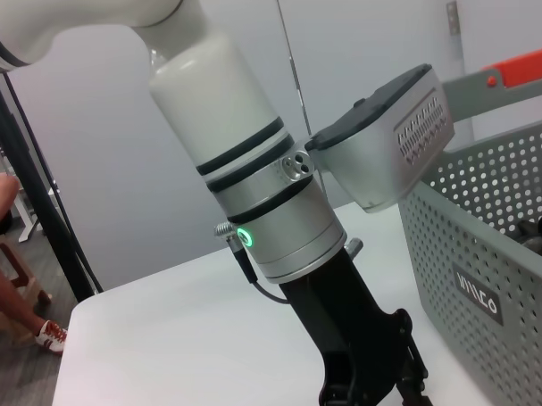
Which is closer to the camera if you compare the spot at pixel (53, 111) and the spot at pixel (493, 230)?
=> the spot at pixel (493, 230)
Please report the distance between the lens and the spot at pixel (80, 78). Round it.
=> 74 cm
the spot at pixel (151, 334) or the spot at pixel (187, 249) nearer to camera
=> the spot at pixel (151, 334)
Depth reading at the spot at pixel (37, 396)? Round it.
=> 178 cm
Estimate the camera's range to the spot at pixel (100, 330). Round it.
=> 62 cm
